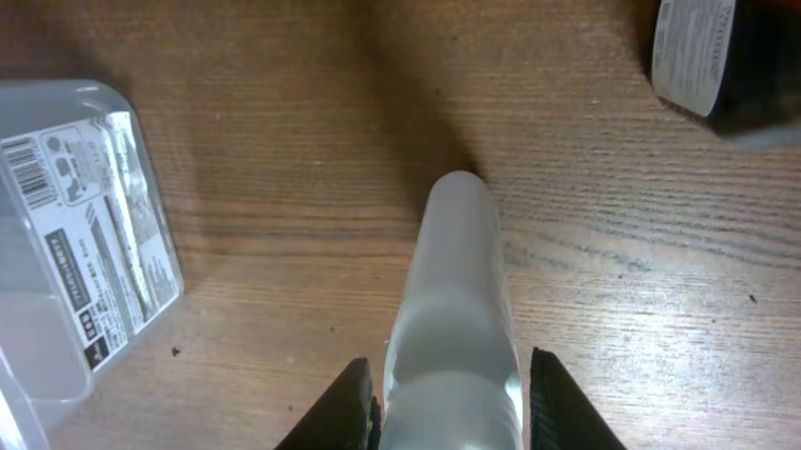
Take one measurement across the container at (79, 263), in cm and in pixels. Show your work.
Actual size ≈ 12.4 cm
Opposite edges: (81, 80), (81, 402)
Size in pixels = 402 − 80 = 322 px
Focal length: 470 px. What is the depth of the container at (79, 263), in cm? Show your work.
Depth = focal length × actual size ÷ size in pixels = 470 × 12.4 ÷ 322 = 18.1 cm
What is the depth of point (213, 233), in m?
0.222
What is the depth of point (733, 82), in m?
0.103
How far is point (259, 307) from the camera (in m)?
0.236
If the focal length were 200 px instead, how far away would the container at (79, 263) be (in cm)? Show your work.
Depth = focal length × actual size ÷ size in pixels = 200 × 12.4 ÷ 322 = 7.7 cm
